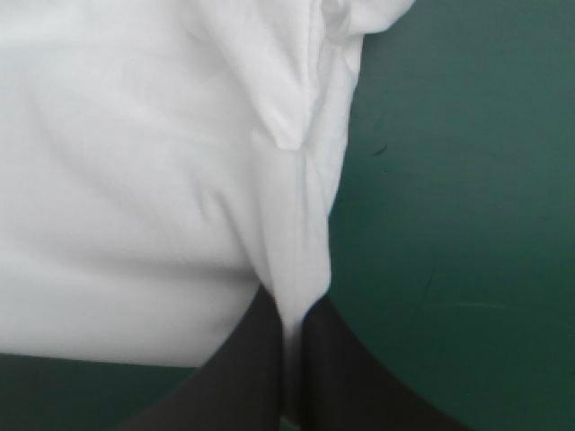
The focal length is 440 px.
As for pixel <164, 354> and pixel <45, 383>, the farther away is pixel <45, 383>.
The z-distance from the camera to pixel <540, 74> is 20 cm.
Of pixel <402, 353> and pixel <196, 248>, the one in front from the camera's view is pixel <196, 248>.
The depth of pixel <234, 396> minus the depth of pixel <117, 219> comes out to -13 cm.
